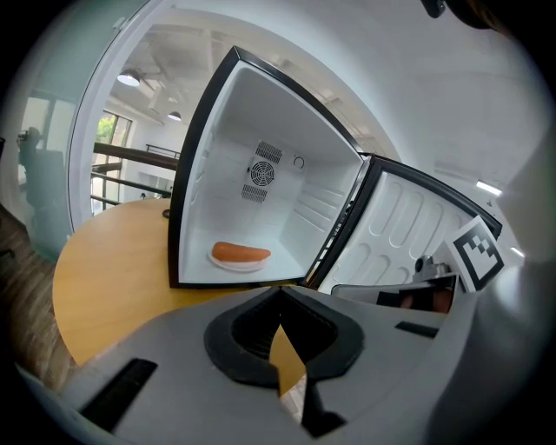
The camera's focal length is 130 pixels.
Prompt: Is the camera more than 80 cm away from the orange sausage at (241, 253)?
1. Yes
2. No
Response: 2.

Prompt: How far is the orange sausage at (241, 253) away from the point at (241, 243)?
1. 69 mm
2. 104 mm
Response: 2.

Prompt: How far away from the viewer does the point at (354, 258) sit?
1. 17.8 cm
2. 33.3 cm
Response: 2.

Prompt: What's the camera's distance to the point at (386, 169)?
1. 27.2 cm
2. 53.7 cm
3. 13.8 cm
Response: 1.

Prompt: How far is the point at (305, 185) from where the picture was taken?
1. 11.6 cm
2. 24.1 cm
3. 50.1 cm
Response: 3.

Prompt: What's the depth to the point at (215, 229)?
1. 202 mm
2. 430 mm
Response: 2.

